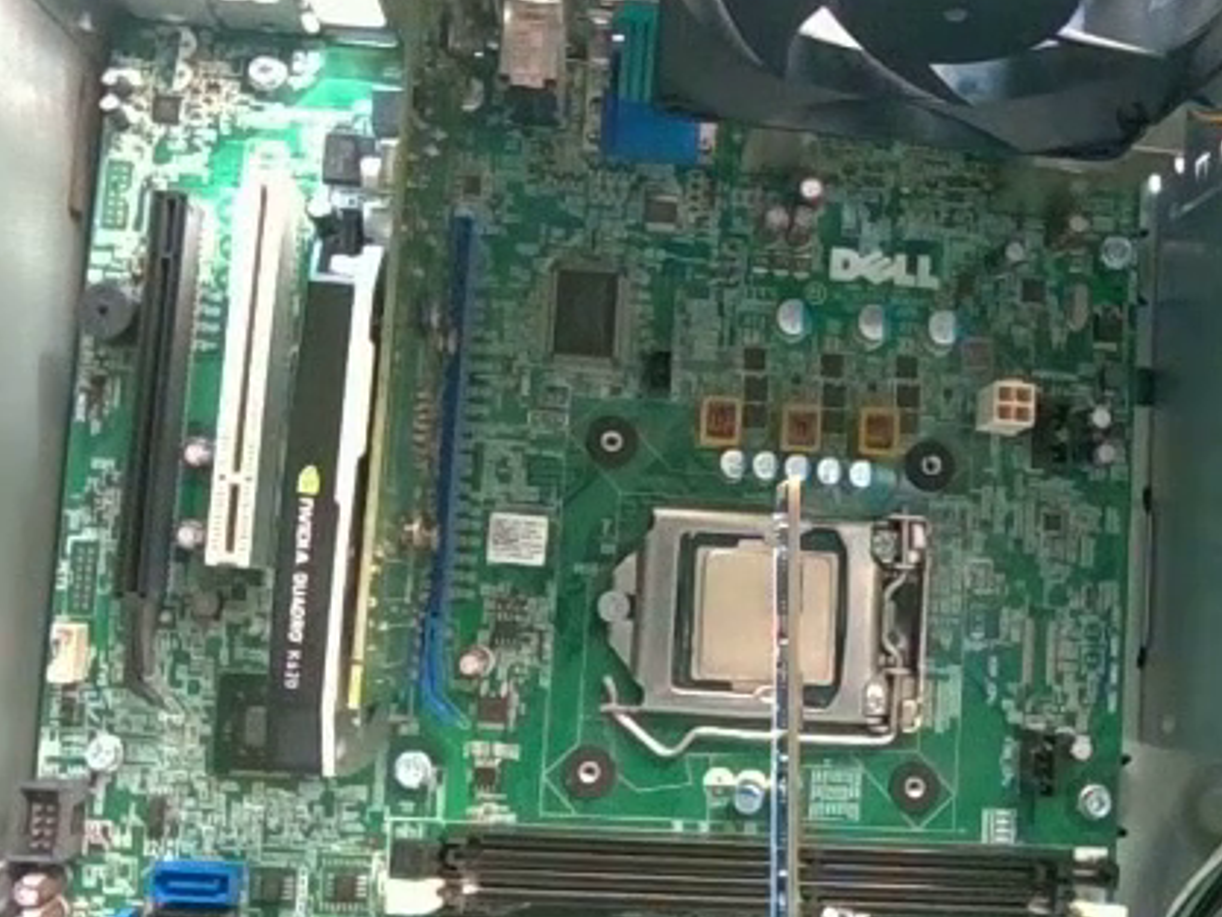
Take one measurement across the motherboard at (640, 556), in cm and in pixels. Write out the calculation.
Real span ~ 24.6 cm
Edge pixels: (58, 536), (1127, 574)
Span in pixels = sqrt((1127 - 58)**2 + (574 - 536)**2) = 1070 px
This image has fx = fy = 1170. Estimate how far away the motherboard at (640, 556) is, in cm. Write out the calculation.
Distance = focal length * real span / span in pixels = 1170 * 24.6 / 1070 = 26.9 cm
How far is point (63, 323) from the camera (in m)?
0.26
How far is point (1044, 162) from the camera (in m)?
0.27
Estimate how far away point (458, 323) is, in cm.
25.3
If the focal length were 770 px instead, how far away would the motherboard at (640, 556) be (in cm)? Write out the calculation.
Distance = focal length * real span / span in pixels = 770 * 24.6 / 1070 = 17.7 cm
